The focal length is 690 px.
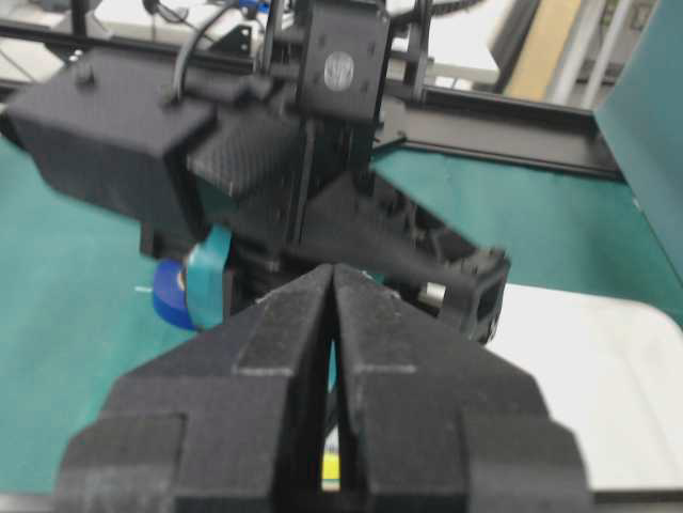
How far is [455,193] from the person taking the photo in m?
0.712

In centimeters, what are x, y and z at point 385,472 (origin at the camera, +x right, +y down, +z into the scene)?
(0.4, 1.5, 5.2)

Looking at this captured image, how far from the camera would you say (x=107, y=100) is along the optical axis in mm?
214

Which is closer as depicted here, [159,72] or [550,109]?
[159,72]

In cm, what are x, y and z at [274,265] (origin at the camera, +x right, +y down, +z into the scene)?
(-2.3, 0.0, 25.1)

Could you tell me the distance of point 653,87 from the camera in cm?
73.7

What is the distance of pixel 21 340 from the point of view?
470 millimetres

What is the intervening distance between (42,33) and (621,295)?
2.396 feet

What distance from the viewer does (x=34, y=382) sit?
443 mm

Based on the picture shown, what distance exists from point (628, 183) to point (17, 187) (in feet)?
2.073

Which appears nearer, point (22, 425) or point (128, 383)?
point (128, 383)

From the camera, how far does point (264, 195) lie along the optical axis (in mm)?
234

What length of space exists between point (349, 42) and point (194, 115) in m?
0.061

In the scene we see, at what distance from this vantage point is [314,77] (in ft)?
0.774

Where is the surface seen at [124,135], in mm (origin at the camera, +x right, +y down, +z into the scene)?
(-62, -38, 202)

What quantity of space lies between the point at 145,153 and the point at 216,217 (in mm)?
38

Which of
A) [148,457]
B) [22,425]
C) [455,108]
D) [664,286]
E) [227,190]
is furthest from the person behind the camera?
[455,108]

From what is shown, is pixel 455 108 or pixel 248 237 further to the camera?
pixel 455 108

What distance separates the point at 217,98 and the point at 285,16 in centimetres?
5.4

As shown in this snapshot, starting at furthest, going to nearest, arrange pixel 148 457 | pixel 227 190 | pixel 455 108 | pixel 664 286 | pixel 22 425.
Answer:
pixel 455 108 > pixel 664 286 > pixel 22 425 > pixel 227 190 > pixel 148 457

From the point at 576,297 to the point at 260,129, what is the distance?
17.05 inches

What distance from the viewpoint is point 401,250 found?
0.803ft

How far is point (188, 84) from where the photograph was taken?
0.733 ft
